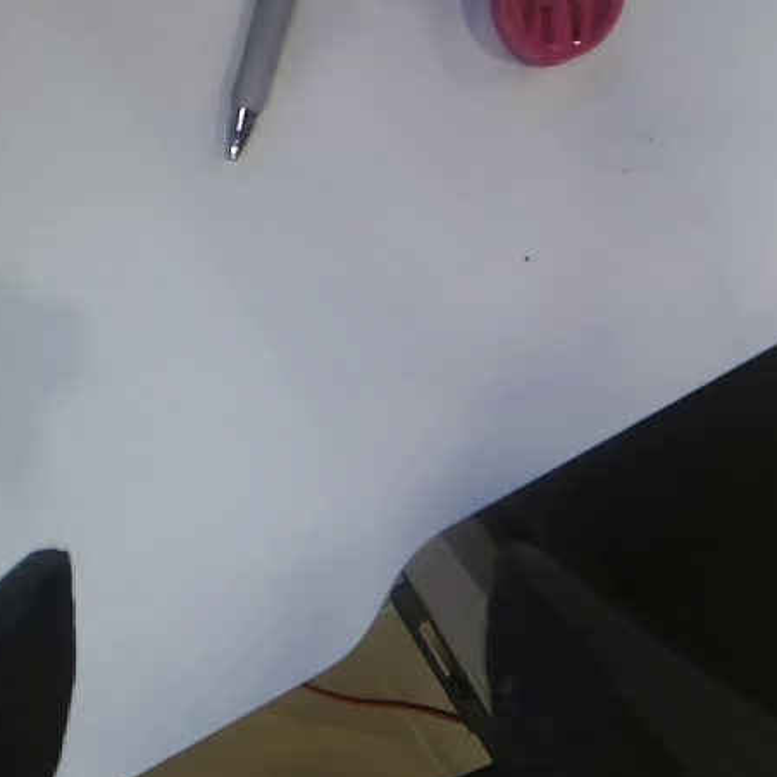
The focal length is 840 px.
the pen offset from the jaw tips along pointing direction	18.0 cm
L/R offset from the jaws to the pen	left 0.3 cm
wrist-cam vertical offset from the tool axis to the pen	up 7.6 cm
